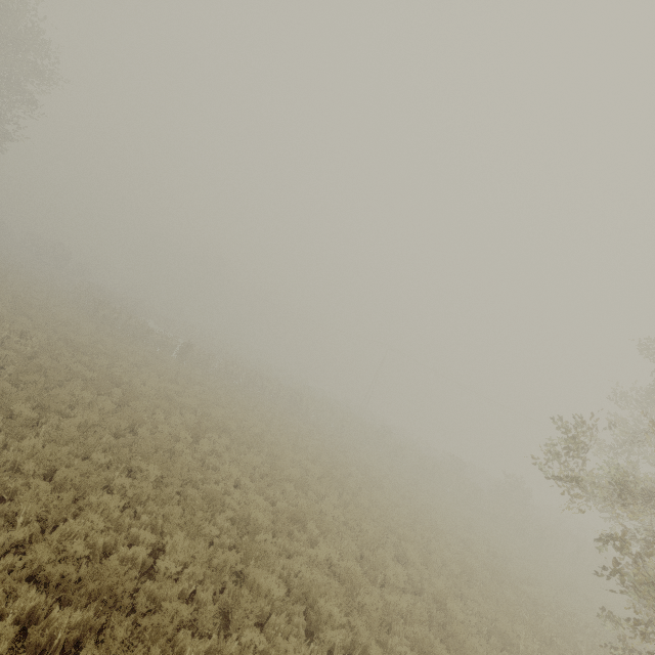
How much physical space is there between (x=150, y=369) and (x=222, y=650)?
16647 millimetres

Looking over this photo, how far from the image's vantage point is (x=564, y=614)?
40.3 ft

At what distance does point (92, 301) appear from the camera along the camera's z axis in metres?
26.7

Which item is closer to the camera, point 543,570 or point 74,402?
point 74,402

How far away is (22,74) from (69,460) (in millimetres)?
26772

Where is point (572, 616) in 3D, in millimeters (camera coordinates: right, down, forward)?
(8970, 10580, 11984)

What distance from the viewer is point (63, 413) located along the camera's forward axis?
1001 cm

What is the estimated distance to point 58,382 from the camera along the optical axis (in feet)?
38.3

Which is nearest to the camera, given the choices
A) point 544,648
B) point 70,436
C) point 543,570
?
point 70,436

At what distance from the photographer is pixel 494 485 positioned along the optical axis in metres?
30.6

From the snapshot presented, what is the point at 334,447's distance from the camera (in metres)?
21.6

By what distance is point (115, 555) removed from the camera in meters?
5.96

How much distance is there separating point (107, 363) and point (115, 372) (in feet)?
6.01

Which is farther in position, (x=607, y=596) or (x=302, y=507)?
(x=607, y=596)

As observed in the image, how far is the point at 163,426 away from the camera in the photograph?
11.7m

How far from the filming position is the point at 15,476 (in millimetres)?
6551

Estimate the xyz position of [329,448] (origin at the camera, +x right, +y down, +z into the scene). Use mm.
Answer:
(100, 7881, 21281)

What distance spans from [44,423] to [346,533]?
9668 mm

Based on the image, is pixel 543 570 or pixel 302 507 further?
pixel 543 570

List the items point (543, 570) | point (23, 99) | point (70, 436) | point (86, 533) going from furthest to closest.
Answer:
point (23, 99)
point (543, 570)
point (70, 436)
point (86, 533)

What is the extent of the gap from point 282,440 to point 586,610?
50.7 feet

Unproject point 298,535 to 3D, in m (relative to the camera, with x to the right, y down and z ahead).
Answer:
(-0.85, 6.04, 9.50)
